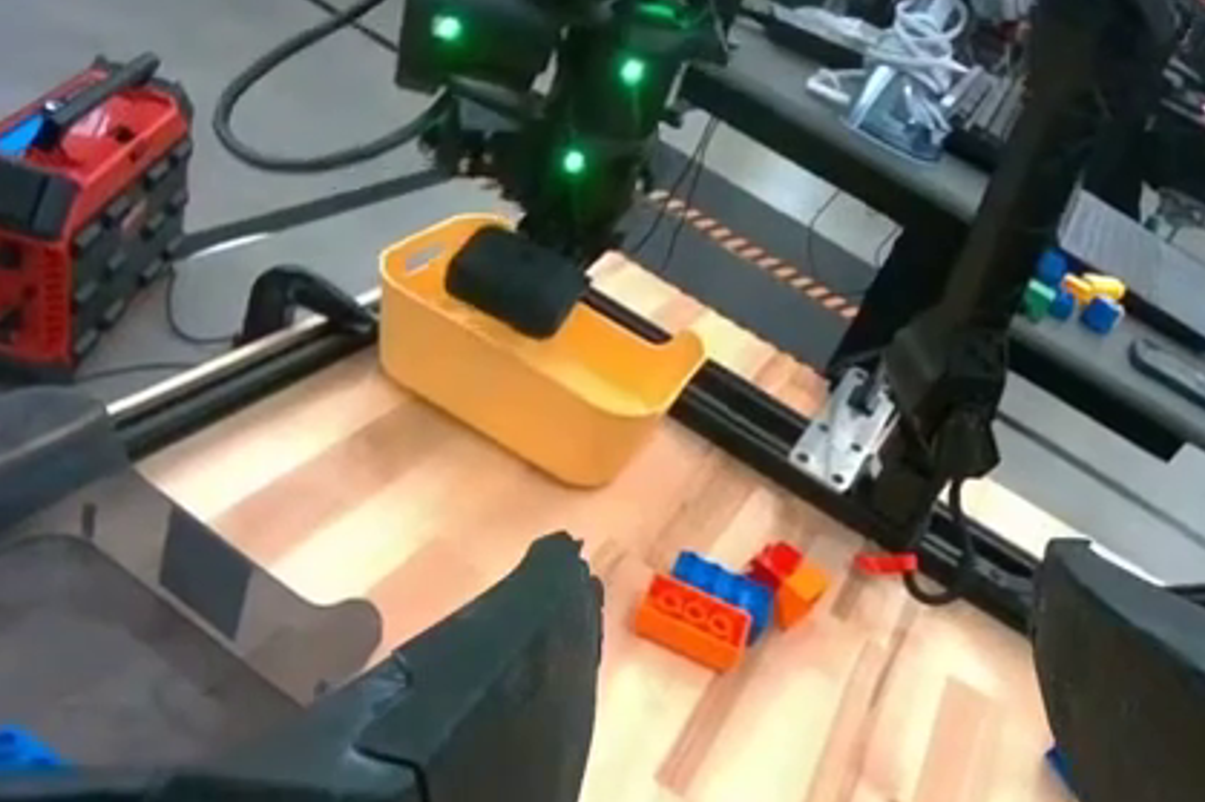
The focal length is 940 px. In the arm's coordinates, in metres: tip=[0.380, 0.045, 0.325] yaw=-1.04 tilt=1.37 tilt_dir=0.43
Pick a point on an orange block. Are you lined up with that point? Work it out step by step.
Orange block: at (685, 619)
Spot straight below the gripper: below the image
Gap right in the image ≈ 0.092 m
Gap up in the image ≈ 0.304 m
Image right, in the arm's axes = (cos(yaw), sin(yaw)) = (cos(-1.04), sin(-1.04)) = (0.506, -0.862)
Image up, in the arm's axes = (-sin(yaw), cos(yaw)) = (0.862, 0.506)
Move = gap right · image right + gap up · image up = 0.092 · (0.506, -0.862) + 0.304 · (0.862, 0.506) = (0.309, 0.075) m
Target = tip + move = (0.380, 0.045) + (0.309, 0.075) = (0.689, 0.120) m
Distance to move = √(0.309² + 0.075²) = 0.318 m
Lined up (within 0.02 m)? 0.318 ≥ 0.02, so no
